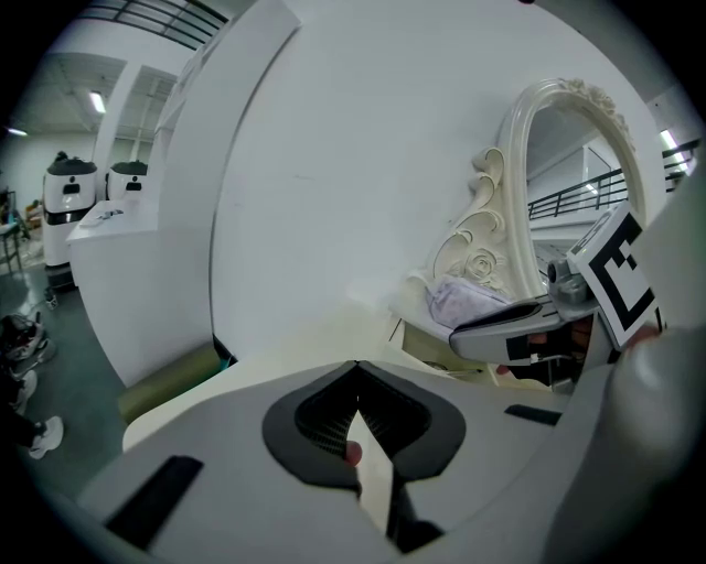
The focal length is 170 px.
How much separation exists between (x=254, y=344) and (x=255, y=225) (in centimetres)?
48.7

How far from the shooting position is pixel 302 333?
0.243 m

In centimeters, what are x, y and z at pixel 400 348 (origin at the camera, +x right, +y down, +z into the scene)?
(5.1, 7.4, 17.0)

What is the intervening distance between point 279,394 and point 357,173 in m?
0.422

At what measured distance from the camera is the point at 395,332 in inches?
7.99

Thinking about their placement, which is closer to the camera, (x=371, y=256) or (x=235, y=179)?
(x=371, y=256)

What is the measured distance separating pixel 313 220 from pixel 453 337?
40.1 cm

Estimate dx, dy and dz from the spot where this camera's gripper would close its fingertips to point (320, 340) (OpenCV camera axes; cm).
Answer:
(-5.9, 3.7, 12.9)

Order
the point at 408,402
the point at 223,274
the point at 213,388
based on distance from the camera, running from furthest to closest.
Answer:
1. the point at 223,274
2. the point at 213,388
3. the point at 408,402

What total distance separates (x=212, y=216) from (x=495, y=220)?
94.4 cm

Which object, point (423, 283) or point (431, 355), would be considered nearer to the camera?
point (431, 355)

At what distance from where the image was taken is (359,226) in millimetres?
376

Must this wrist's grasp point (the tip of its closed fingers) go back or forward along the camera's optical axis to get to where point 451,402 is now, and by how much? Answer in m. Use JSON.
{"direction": "back", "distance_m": 0.054}

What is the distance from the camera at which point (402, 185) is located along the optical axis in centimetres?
32.4

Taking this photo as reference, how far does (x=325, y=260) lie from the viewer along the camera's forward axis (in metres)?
0.423

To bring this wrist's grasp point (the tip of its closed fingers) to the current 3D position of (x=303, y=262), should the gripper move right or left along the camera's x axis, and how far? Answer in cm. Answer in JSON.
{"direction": "left", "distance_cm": 14.8}

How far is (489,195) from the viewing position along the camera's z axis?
236 millimetres

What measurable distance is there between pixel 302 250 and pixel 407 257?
0.276 metres

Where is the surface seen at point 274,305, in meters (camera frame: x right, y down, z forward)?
(-0.270, 0.084, 0.527)

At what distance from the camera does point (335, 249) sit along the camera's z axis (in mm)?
407

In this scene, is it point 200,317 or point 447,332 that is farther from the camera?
point 200,317

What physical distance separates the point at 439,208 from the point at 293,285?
0.427 m

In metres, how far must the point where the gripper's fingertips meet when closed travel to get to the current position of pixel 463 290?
0.161

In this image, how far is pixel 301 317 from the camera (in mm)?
488

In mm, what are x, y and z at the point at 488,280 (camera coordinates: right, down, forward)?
(245, -1, 258)

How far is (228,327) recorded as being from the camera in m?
0.692

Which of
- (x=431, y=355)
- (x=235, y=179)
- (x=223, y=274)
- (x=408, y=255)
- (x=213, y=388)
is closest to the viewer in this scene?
(x=213, y=388)
